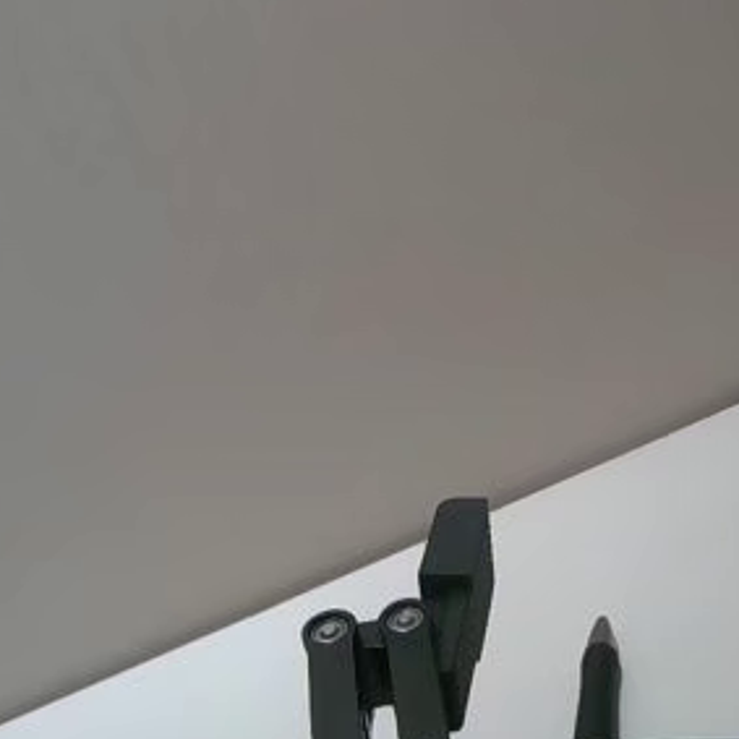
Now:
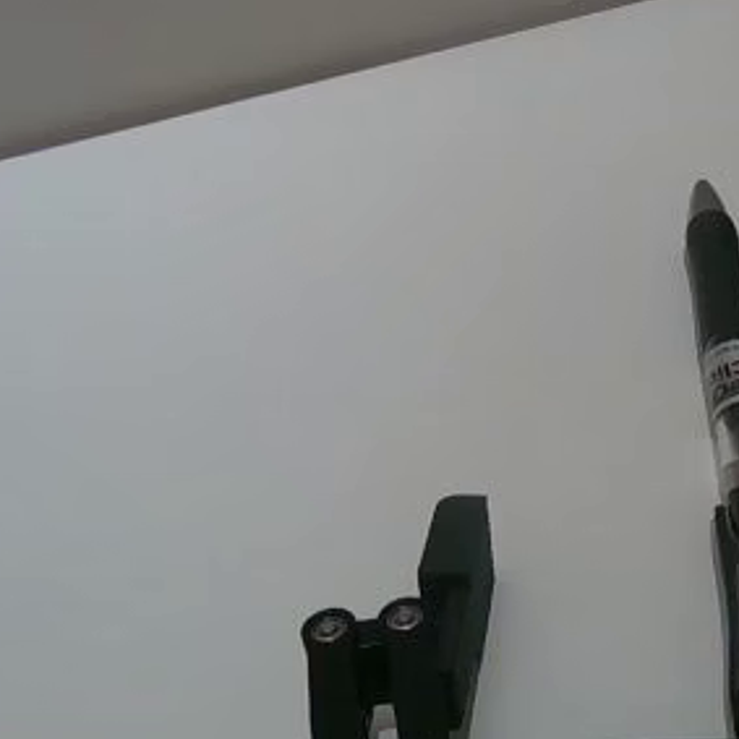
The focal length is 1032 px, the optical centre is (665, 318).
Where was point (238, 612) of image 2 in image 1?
out of view
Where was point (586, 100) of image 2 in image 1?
[550, 554]
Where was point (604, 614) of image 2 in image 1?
out of view
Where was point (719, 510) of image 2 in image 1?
out of view
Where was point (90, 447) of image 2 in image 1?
out of view
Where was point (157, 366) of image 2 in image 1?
out of view
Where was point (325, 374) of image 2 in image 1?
out of view
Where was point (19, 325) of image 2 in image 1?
out of view
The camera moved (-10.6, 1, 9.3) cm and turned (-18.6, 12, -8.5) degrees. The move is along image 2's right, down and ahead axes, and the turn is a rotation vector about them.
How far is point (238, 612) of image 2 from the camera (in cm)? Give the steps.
In image 1: out of view, so can't triangulate
Depth ~ 17.1 cm
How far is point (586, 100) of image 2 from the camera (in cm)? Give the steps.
In image 1: (550, 554)
Lens distortion: small
Without the rotation = (550, 554) rotated by (18.6, -12, 8.5) degrees = (316, 181)
Parallax in x = 316 - 586 = -270 px
Pixels from centre = 316 - 665 = -349 px
Depth = (focal length * move right - pixels from centre * move ahead) / parallax = (1032 * (-10.6) - (-349) * 9.3) / (-270) = (-10939.2 - (-3245.7)) / (-270) = -7693.5 / (-270) = 28.5 cm
